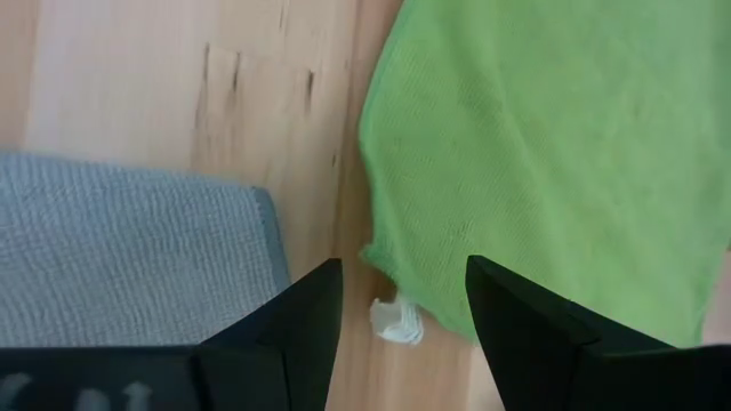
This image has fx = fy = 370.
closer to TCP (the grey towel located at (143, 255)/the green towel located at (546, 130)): the grey towel
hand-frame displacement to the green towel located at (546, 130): right 3.3 inches; up 1.1 inches; forward 3.9 inches
